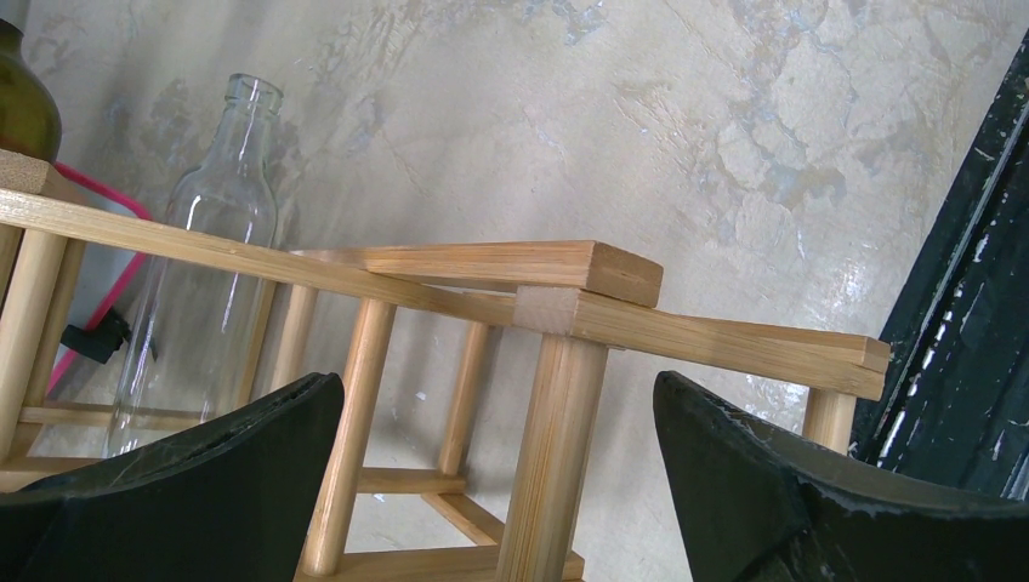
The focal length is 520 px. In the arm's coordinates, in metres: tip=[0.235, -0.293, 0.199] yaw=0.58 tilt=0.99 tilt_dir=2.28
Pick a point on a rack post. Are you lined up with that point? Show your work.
Rack post: pixel (552, 461)
Where the gripper would land if it went straight down: (562, 380)
Offset right in the picture ≈ 0.022 m
Offset up in the picture ≈ -0.014 m
Picture right, in the arm's axes = (cos(yaw), sin(yaw)) = (cos(0.58), sin(0.58)) = (0.836, 0.548)
Picture up, in the arm's axes = (-sin(yaw), cos(yaw)) = (-0.548, 0.836)
Move = offset right × picture right + offset up × picture up = 0.022 × (0.836, 0.548) + (-0.014) × (-0.548, 0.836) = (0.026, 0.000) m
Target = tip + move = (0.235, -0.293) + (0.026, 0.000) = (0.261, -0.293) m
Length of the move = √(0.026² + 0.000²) = 0.026 m
Lined up (within 0.02 m)? 0.026 ≥ 0.02, so no
